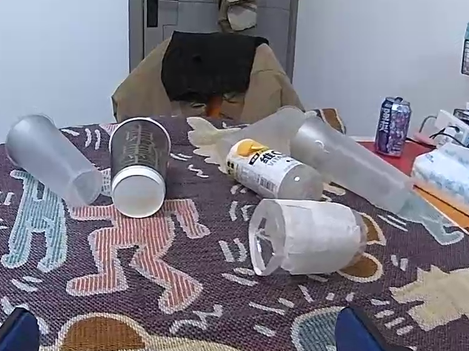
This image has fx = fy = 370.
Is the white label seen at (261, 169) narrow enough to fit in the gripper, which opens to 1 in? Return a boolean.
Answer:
False
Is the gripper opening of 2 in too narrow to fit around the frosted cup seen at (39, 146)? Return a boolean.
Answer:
True
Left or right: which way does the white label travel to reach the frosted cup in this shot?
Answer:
left
